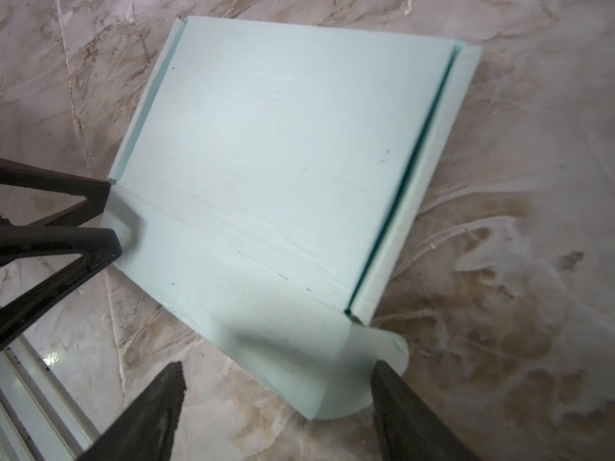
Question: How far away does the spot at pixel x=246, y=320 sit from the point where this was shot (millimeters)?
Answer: about 107 mm

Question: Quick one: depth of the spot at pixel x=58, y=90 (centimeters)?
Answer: about 24.0 cm

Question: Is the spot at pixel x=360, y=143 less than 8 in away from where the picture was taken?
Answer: yep

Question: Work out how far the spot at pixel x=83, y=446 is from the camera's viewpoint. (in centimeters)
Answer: about 16.2 cm

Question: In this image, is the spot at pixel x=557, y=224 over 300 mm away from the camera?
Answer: nope

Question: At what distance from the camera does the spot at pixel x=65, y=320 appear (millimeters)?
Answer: about 185 mm

